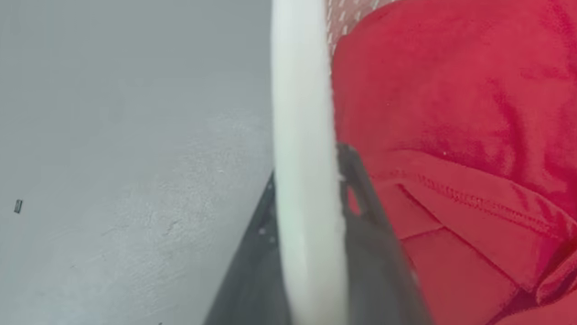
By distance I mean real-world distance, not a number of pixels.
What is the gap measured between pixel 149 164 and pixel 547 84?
0.29 m

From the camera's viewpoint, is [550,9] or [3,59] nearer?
[550,9]

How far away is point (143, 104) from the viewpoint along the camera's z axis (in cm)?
38.5

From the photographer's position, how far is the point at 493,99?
0.22 m

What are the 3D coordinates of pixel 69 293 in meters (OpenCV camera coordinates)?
(-0.166, 0.099, 0.363)

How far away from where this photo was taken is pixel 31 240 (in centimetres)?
37.1

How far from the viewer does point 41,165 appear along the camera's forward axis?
381mm

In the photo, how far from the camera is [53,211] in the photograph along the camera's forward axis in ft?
1.23

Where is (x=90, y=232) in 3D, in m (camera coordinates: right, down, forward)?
(-0.153, 0.054, 0.369)

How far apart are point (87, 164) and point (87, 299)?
105mm

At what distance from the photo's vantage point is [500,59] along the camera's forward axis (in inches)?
8.50

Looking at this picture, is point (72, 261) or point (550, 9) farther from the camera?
point (72, 261)

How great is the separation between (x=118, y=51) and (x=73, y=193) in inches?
4.84

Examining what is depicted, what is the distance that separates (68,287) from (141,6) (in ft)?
0.77

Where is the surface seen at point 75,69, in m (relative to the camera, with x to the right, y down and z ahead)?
(-0.179, -0.079, 0.390)

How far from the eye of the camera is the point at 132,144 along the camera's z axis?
38.0cm

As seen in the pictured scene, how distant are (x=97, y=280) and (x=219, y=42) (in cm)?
21.5

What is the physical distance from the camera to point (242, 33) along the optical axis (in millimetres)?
394

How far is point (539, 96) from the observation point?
8.45 inches

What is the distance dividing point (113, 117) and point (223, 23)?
0.401 ft
